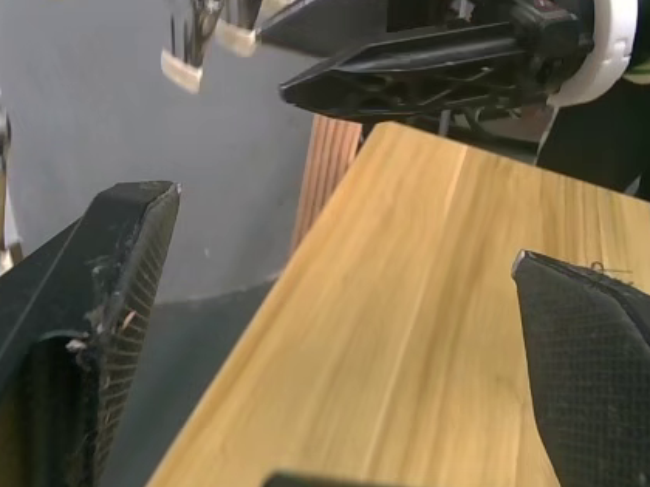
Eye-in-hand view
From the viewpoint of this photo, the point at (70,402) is 0.064 m away.
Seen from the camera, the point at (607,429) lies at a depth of 0.075 m.
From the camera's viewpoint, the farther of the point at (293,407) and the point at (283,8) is the point at (293,407).
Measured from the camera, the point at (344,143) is 0.556 m away.
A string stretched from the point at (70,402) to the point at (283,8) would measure 0.164 m.
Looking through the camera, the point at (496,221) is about 0.520 m away.
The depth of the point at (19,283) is 0.066 m.
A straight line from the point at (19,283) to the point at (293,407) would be 0.325 m long.
